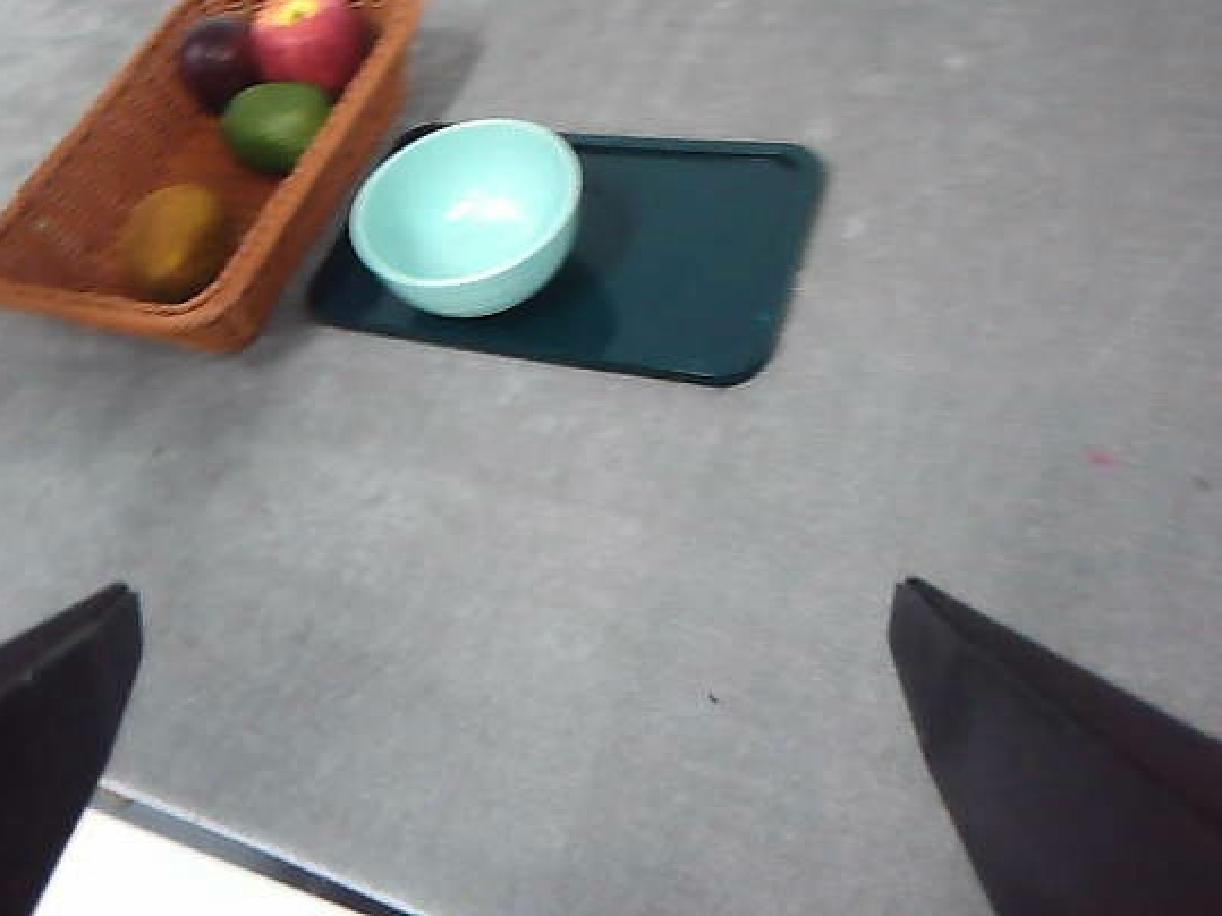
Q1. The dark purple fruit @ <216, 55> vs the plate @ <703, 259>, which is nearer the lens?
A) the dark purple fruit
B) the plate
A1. B) the plate

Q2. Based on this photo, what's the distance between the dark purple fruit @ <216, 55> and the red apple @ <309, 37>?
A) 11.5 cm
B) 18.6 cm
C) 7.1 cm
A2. C) 7.1 cm

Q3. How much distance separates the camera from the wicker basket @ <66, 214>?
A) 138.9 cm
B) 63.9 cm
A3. B) 63.9 cm

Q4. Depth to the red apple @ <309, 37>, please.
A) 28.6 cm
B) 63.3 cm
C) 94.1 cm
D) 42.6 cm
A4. B) 63.3 cm

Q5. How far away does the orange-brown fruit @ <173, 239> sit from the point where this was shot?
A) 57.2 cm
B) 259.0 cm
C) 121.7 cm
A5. A) 57.2 cm

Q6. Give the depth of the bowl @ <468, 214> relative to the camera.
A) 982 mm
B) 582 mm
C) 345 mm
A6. B) 582 mm

